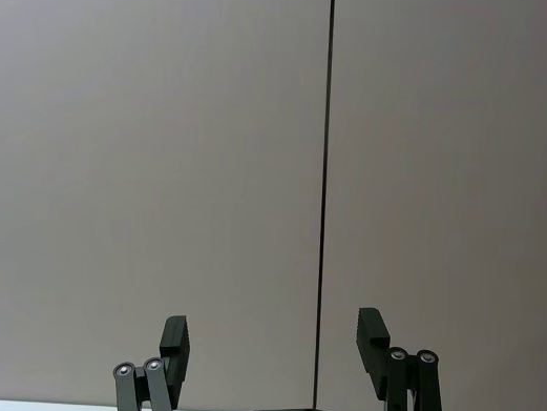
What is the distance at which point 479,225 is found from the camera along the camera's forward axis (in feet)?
1.48

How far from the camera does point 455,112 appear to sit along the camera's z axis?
1.400 ft

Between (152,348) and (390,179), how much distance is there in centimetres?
34.7

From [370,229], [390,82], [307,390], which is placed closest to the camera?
[390,82]

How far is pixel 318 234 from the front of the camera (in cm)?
46.5

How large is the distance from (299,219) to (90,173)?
0.24 metres

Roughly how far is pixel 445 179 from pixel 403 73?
120mm

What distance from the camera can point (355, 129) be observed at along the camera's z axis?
17.19 inches

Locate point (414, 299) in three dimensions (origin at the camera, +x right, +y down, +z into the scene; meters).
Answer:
(0.160, 0.107, 0.475)

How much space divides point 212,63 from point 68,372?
0.42 m

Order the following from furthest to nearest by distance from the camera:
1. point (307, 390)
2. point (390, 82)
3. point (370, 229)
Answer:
point (307, 390) → point (370, 229) → point (390, 82)

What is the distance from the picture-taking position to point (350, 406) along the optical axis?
511mm

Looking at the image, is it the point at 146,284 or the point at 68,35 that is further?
the point at 146,284

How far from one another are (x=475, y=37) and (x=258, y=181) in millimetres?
260

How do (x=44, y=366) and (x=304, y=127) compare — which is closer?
(x=304, y=127)

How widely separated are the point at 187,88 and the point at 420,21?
245 millimetres

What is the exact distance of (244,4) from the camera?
16.30 inches

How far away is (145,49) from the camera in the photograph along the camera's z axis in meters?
0.43

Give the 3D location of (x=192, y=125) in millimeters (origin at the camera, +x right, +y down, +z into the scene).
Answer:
(-87, -86, 443)

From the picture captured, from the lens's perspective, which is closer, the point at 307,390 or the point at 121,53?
the point at 121,53

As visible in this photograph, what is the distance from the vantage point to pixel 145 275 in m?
0.48

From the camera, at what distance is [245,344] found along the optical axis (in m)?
0.50

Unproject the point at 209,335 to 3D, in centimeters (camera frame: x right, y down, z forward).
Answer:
(-7.7, 15.8, 49.8)
